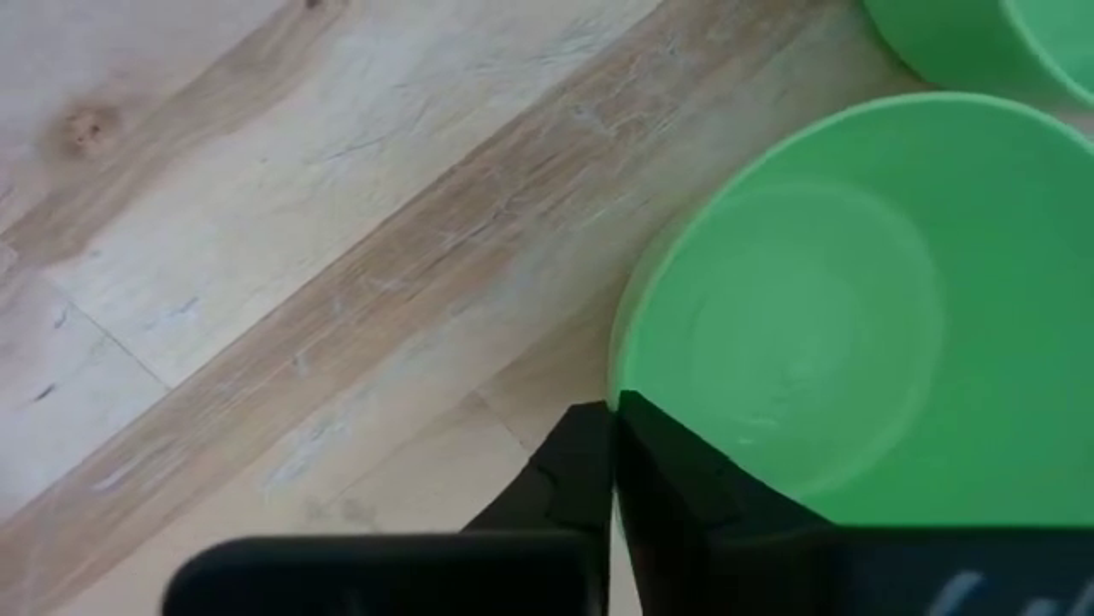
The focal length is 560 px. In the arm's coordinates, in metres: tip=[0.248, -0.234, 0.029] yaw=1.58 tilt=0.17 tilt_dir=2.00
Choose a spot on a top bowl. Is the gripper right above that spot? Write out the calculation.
Top bowl: at (857, 319)
Where the gripper would land: (569, 348)
Error right in the picture ≈ 0.073 m
Error up in the picture ≈ 0.008 m
Picture right, in the arm's axes = (cos(yaw), sin(yaw)) = (cos(1.58), sin(1.58)) = (-0.009, 1.000)
Picture up, in the arm's axes = (-sin(yaw), cos(yaw)) = (-1.000, -0.009)
Move = error right * picture right + error up * picture up = 0.073 * (-0.009, 1.000) + 0.008 * (-1.000, -0.009) = (-0.009, 0.073) m
New position = tip + move = (0.248, -0.234) + (-0.009, 0.073) = (0.239, -0.161) m
Length of the move = sqrt((-0.009)^2 + 0.073^2) = 0.074 m
Lined up (within 0.02 m)? 0.074 >= 0.02, so no
